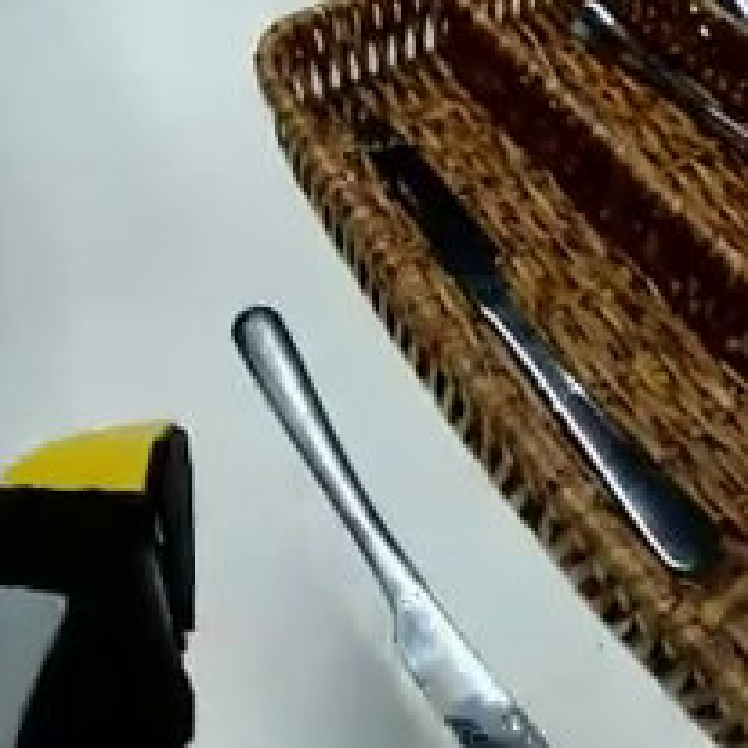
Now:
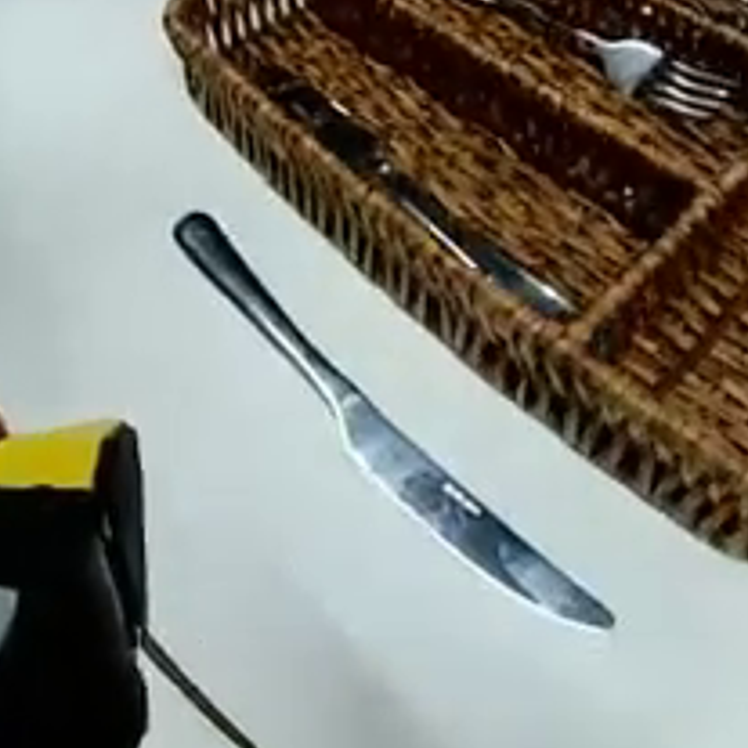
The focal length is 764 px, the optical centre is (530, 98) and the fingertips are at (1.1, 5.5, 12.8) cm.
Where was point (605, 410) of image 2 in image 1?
[720, 702]
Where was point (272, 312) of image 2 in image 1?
[334, 455]
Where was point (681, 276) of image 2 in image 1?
out of view
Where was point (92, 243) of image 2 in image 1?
[136, 310]
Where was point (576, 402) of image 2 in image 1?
[687, 670]
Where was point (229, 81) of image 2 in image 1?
[319, 163]
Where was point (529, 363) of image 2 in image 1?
[642, 611]
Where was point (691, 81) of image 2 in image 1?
out of view
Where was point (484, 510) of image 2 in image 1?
out of view
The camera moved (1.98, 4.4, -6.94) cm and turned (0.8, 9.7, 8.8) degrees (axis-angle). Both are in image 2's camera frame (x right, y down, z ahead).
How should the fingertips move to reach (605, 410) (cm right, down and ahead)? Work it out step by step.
Same point in image 1: (720, 702)
Lens distortion: too large to triangulate
Depth by eye ≈ 20.6 cm
Right of the camera ≈ 2.2 cm
Down from the camera ≈ 9.0 cm
From the fingertips = (right, down, depth) - fingertips = (2.2, 9.0, 20.6) - (1.1, 5.5, 12.8) = (1.1, 3.5, 7.8) cm
Would the fingertips close on that exact spot? no
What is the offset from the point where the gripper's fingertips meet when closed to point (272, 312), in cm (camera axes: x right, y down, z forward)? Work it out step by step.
Same point in image 1: (334, 455)
Lens distortion: too large to triangulate
Depth by eye ≈ 26.9 cm
Right of the camera ≈ -9.7 cm
Down from the camera ≈ 8.1 cm
From the fingertips = (right, down, depth) - fingertips = (-9.7, 8.1, 26.9) - (1.1, 5.5, 12.8) = (-10.8, 2.6, 14.1) cm
Would the fingertips close on that exact spot? no
